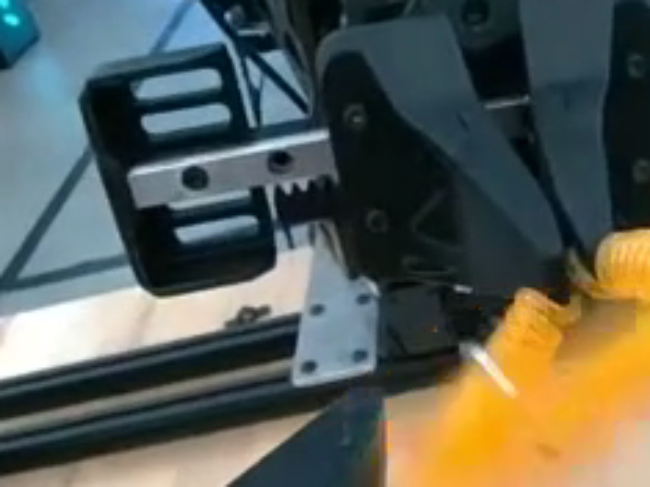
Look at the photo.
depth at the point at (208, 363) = 0.588 metres
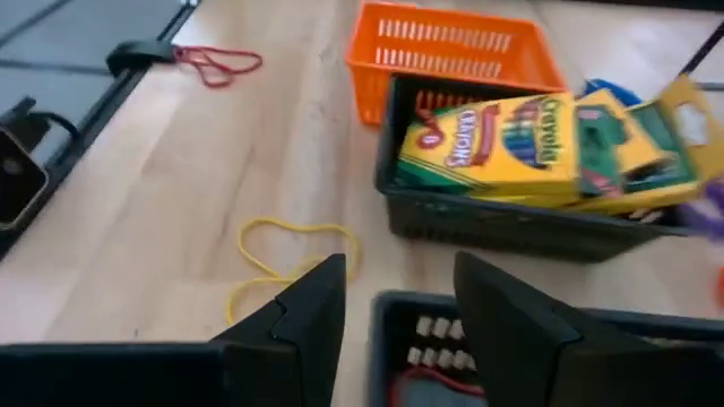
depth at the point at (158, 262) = 0.200 metres
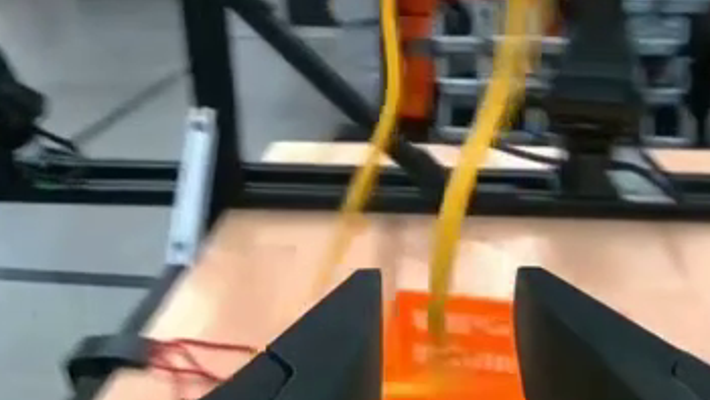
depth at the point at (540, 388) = 0.091 metres
